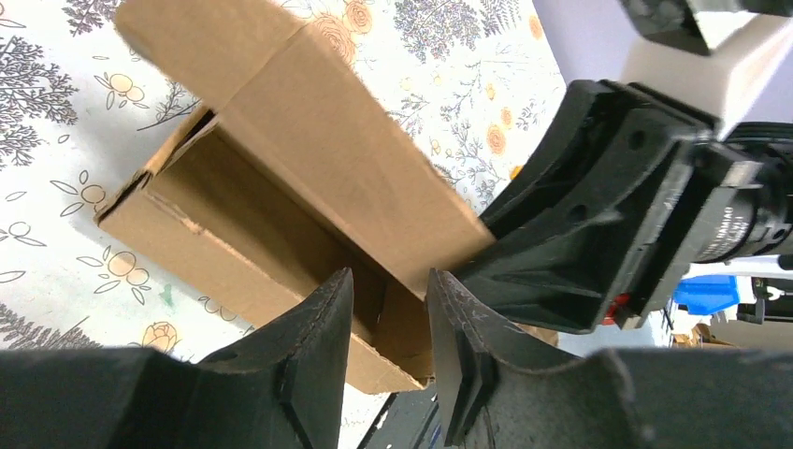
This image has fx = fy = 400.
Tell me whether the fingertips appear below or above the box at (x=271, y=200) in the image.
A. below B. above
A.
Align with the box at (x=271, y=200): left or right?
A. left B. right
A.
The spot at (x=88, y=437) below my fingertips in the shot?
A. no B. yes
B.
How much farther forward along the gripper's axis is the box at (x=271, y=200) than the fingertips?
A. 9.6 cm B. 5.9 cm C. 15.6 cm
A.
